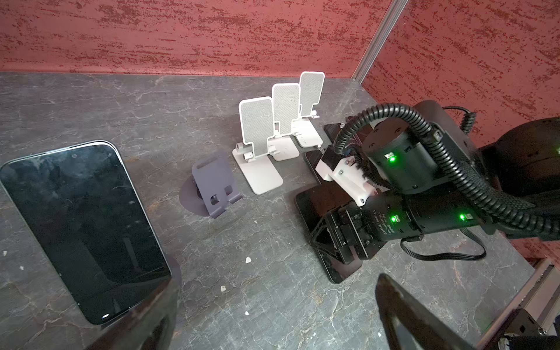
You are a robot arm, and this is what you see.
How far is the fingertip position from the propped phone?
a. 18 cm
b. 27 cm

a

